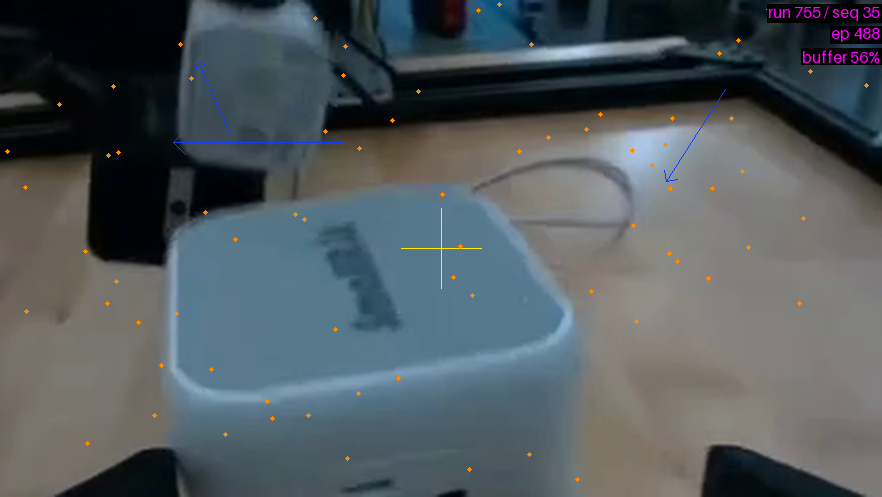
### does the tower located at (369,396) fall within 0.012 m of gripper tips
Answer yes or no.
no

